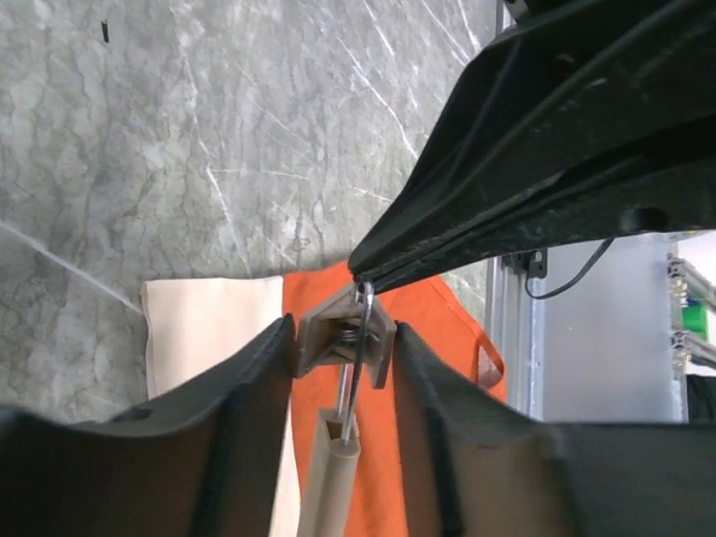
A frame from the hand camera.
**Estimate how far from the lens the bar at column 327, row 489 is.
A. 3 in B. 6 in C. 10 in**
B

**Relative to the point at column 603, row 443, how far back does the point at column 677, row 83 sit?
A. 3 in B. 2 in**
B

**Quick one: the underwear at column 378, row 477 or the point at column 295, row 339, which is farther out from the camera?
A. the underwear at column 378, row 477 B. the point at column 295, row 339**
A

